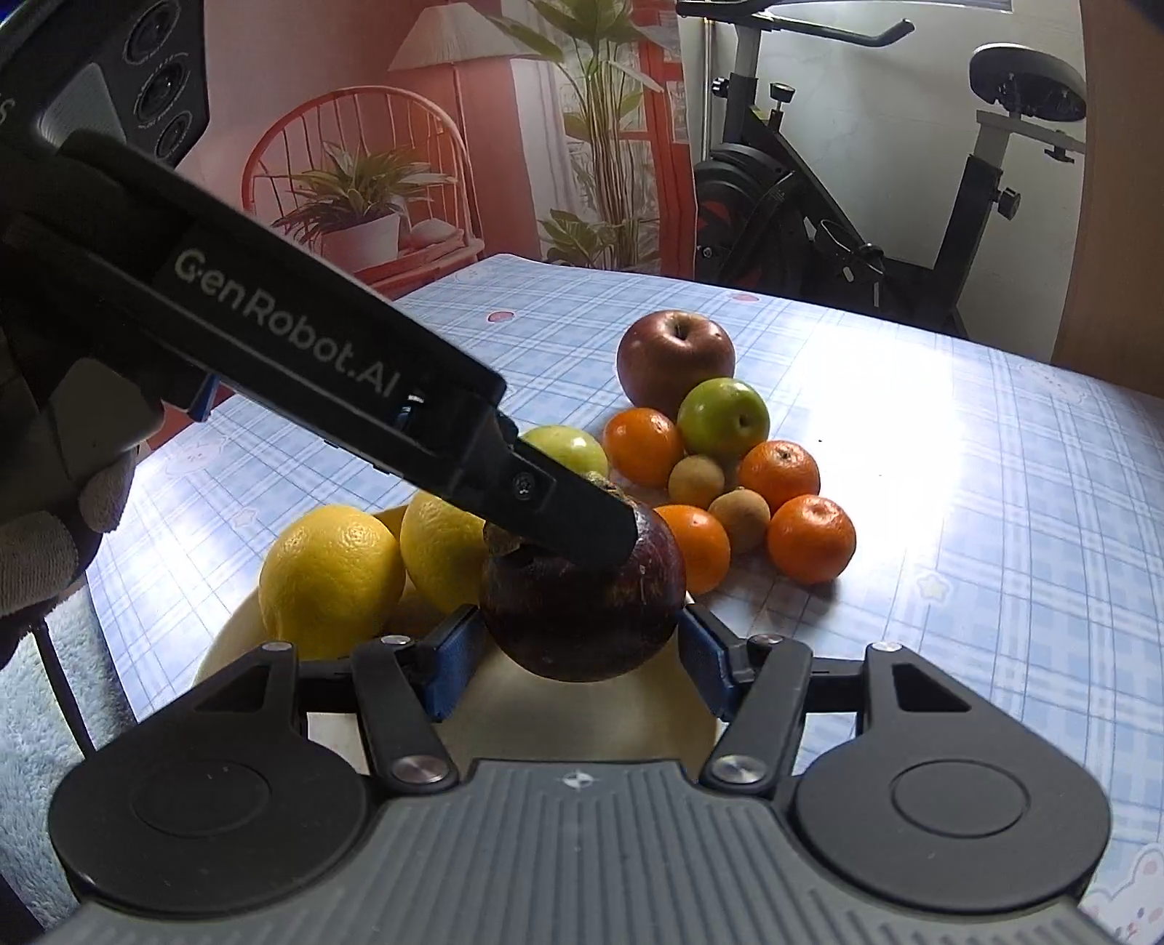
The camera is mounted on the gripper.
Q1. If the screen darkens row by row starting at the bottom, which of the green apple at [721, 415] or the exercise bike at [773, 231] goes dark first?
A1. the green apple

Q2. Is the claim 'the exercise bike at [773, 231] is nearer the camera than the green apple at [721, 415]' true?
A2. no

